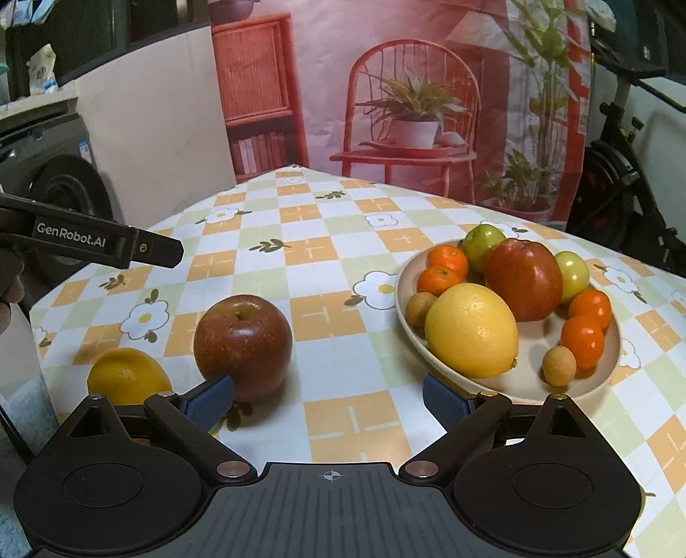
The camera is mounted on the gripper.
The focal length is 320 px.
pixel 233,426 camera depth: 18.4 cm
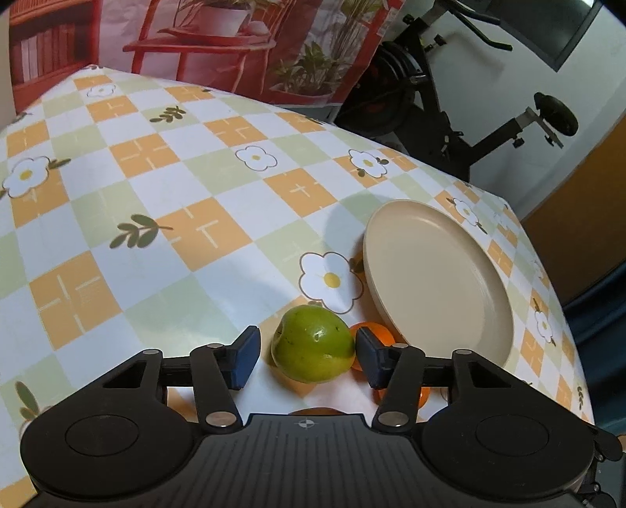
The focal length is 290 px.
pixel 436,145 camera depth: 104.5 cm
